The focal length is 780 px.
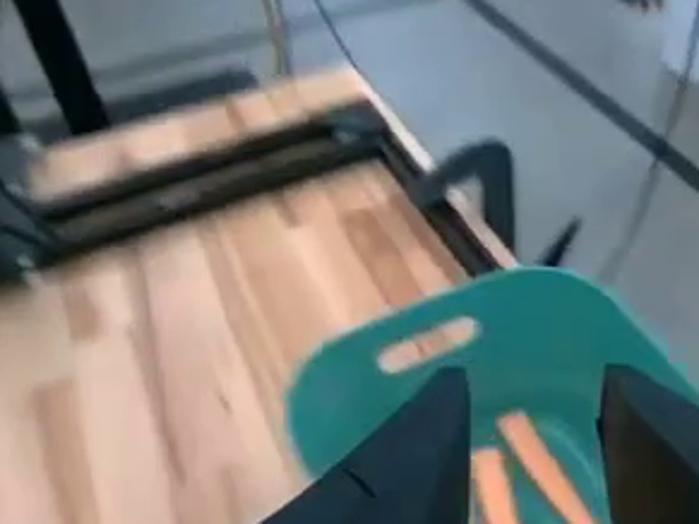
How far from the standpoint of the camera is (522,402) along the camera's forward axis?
0.491m

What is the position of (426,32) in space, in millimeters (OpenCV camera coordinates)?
(265, -769, 2612)

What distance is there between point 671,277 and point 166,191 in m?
1.302

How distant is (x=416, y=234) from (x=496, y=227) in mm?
91

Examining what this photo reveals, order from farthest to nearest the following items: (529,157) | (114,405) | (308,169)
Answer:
(529,157) → (308,169) → (114,405)

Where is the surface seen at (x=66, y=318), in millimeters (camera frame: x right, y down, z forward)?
(-215, 44, 643)

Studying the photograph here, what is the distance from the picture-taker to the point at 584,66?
2348 mm

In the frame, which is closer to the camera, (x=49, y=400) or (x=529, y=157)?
(x=49, y=400)

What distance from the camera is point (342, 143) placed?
740 mm

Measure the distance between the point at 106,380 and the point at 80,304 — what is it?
0.090 m

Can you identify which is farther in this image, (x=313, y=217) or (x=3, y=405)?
(x=313, y=217)

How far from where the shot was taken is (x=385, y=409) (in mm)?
457

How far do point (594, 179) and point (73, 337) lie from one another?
159.0cm

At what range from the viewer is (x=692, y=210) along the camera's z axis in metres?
1.824

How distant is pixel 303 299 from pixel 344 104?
25.1cm

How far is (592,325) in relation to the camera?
422 mm

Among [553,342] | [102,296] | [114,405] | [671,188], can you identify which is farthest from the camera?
[671,188]

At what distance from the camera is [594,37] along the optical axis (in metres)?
2.462

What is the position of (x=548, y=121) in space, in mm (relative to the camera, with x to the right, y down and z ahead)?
(568, -399, 2162)

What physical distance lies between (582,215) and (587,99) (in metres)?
0.522

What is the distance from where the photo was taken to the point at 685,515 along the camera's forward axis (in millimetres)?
73

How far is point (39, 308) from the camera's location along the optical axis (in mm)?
655

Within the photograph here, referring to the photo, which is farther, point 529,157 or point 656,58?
point 656,58
